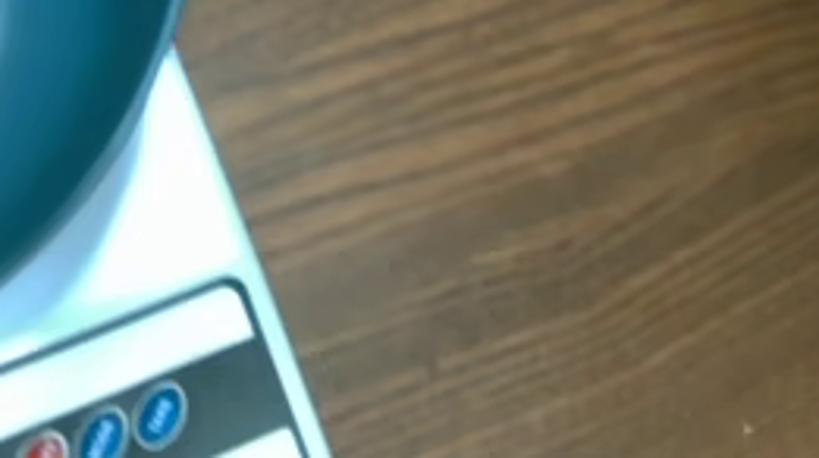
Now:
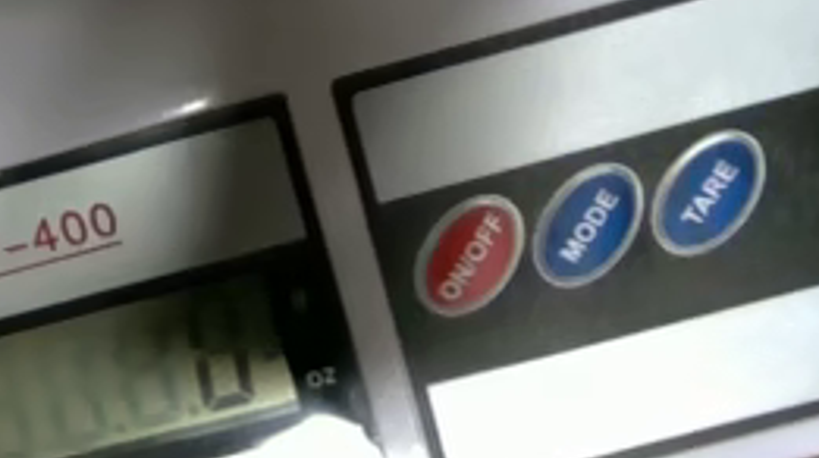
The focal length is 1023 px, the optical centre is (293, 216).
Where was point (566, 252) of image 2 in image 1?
[92, 456]
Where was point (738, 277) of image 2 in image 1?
[184, 456]
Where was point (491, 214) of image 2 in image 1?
[49, 442]
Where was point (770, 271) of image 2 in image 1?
[200, 450]
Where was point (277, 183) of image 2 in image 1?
out of view
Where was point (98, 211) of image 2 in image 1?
out of view
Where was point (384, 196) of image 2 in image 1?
out of view
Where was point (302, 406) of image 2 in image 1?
out of view
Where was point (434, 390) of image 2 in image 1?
out of view
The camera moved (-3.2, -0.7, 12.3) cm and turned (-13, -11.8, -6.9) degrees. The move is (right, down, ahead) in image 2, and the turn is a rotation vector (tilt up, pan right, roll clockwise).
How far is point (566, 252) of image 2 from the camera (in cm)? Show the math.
In image 1: (92, 456)
Lens distortion: small
Corrected for the turn = (92, 456) rotated by (13, 11.8, 6.9) degrees = (295, 205)
Parallax in x = 295 - 566 = -271 px
Pixels from centre = 295 - 293 = 2 px
Depth = (focal length × move right - pixels from centre × move ahead) / parallax = (1023 × (-3.2) - 2 × 12.3) / (-271) = (-3273.6 - 24.6) / (-271) = -3298.2 / (-271) = 12.2 cm
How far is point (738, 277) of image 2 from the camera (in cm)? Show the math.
In image 1: (184, 456)
Lens distortion: small
Corrected for the turn = (184, 456) rotated by (13, 11.8, 6.9) degrees = (382, 217)
Parallax in x = 382 - 738 = -356 px
Pixels from centre = 382 - 293 = 89 px
Depth = (focal length × move right - pixels from centre × move ahead) / parallax = (1023 × (-3.2) - 89 × 12.3) / (-356) = (-3273.6 - 1094.7) / (-356) = -4368.3 / (-356) = 12.3 cm
